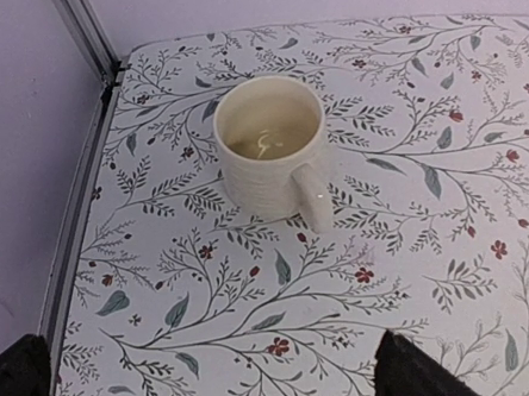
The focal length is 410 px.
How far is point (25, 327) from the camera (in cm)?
36.8
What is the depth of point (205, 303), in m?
0.33
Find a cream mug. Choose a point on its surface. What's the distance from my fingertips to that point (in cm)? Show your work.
Where the fingertips would meet: at (211, 361), depth ≈ 9.4 cm
Cream mug: at (271, 138), depth ≈ 37.7 cm
Ahead = object depth - fingertip depth = 37.7 - 9.4 = 28.3 cm
Right of the fingertips ≈ 5.6 cm
Down from the fingertips ≈ -6.9 cm
Distance = √(ahead² + right² + down²) = √(28.3² + 5.6² + (-6.9)²) = 29.7 cm
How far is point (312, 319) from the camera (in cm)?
29.9
